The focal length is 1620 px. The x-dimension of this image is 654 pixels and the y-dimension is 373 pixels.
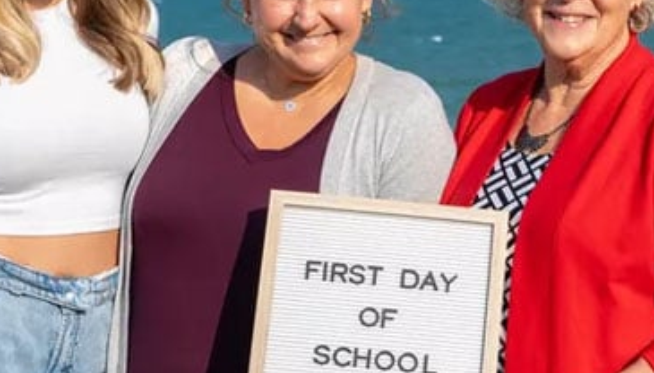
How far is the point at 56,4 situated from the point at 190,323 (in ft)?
3.03

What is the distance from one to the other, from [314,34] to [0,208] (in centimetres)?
90

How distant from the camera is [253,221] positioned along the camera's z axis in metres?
4.13

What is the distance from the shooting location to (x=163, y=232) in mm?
4175

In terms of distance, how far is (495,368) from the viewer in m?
3.90

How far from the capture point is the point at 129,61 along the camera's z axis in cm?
429

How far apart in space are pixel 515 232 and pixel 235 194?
0.72 m

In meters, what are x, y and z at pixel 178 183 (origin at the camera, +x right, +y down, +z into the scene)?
(-0.38, -0.01, 4.19)

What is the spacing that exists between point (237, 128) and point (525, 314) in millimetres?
908

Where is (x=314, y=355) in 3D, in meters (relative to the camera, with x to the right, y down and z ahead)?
(-0.03, 0.41, 3.95)

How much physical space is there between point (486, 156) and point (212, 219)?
74cm

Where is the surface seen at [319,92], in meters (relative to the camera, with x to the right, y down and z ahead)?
(-0.02, -0.25, 4.30)

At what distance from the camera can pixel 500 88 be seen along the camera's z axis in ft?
14.8

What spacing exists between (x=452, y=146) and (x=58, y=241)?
104 centimetres

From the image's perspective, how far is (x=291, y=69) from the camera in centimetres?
422

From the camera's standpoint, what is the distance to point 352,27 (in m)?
4.19

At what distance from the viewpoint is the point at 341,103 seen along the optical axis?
13.9 feet

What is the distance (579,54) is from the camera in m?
4.13
